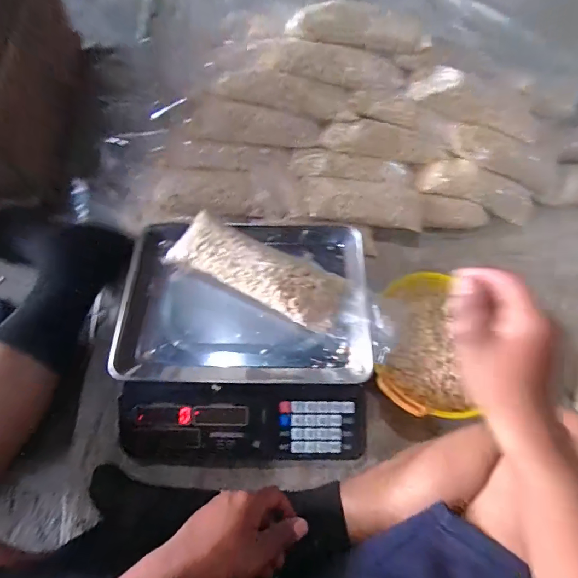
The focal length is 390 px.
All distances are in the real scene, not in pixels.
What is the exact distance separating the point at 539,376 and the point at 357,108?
0.556m

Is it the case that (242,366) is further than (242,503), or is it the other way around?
(242,366)

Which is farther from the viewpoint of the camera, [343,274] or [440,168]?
[440,168]

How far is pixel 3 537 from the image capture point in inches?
19.98

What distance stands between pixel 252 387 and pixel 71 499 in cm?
27.4

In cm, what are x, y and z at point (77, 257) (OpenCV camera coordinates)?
(-34.2, -5.1, 63.3)

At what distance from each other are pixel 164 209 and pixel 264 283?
0.871ft

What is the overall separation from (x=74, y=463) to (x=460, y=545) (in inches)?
18.90

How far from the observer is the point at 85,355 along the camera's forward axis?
2.035 ft

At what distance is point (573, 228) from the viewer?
73.9 cm

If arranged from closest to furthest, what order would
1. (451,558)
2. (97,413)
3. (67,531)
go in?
(451,558) < (67,531) < (97,413)

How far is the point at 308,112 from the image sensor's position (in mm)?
689

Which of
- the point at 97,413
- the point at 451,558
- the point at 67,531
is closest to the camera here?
the point at 451,558

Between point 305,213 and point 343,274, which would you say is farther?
point 305,213

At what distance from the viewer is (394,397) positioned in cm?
51.1

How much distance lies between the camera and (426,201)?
0.726 m

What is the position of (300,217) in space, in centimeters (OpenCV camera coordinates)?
(1.9, -12.3, 66.9)

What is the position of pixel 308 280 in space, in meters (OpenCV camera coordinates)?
(0.026, -0.012, 0.534)

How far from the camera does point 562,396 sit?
1.968 ft

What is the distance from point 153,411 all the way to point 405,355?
350 millimetres

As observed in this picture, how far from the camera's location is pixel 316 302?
531 millimetres

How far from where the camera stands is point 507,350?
30.5cm

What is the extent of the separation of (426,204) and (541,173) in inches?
9.96
